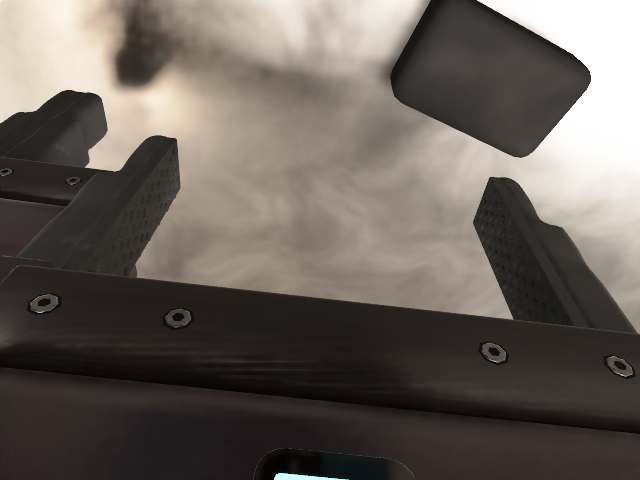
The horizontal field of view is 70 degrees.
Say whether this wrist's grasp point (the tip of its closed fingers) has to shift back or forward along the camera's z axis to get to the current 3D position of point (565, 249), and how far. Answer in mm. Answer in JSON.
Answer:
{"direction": "back", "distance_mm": 39}

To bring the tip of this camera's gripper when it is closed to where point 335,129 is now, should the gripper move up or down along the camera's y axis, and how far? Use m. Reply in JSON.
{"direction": "up", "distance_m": 0.040}

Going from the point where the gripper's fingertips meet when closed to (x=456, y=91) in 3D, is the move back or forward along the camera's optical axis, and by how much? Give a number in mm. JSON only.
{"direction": "forward", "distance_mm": 42}

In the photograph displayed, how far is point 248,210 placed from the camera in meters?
0.29

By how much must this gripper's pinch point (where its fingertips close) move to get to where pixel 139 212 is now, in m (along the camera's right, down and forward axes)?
(-0.054, 0.013, -0.036)

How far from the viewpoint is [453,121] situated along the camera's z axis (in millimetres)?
214

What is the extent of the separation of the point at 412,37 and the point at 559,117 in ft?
0.25

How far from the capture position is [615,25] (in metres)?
0.21

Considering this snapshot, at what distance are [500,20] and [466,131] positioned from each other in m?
0.05

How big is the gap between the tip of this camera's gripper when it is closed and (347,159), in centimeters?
10.5

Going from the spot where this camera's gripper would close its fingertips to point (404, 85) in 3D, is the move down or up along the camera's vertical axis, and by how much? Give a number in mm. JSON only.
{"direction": "up", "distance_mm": 49}

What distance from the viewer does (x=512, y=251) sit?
0.438 feet

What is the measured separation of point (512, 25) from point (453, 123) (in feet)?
0.15

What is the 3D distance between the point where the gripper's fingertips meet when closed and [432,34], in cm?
8.4

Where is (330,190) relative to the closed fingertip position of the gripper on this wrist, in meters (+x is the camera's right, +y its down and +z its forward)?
(0.002, -0.009, 0.115)

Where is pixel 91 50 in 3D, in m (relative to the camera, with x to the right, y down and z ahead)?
(-0.116, -0.097, 0.232)

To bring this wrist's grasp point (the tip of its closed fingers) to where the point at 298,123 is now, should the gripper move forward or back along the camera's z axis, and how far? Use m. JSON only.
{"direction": "forward", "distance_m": 0.088}

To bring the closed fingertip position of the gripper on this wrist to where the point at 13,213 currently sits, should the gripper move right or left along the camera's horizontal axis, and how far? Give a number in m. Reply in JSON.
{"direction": "left", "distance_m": 0.086}

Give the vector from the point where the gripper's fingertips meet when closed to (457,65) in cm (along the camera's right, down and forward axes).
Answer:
(5.5, -5.5, 3.4)

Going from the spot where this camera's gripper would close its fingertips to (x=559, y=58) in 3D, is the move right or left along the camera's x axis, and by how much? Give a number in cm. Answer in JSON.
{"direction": "right", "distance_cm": 9.9}
